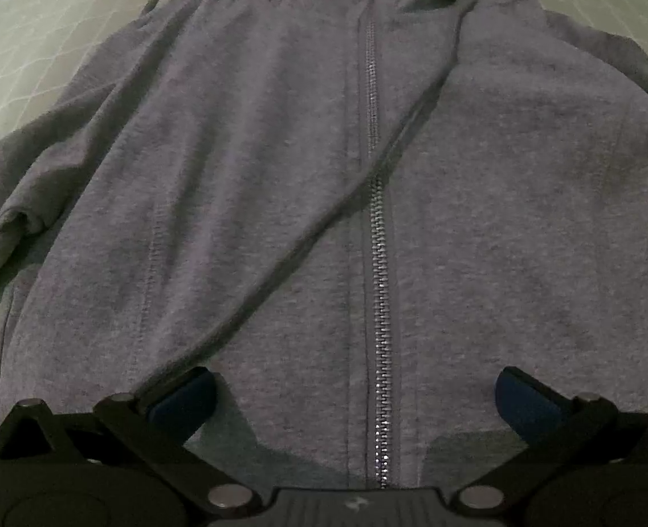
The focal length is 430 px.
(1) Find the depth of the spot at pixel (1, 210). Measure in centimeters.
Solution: It's about 16.3 cm away.
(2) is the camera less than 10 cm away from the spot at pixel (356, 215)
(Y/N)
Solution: N
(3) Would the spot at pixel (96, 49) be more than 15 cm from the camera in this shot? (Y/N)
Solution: Y
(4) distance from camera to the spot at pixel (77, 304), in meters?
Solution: It's 0.164 m away.
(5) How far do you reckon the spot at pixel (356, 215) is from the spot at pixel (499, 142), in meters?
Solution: approx 0.079 m
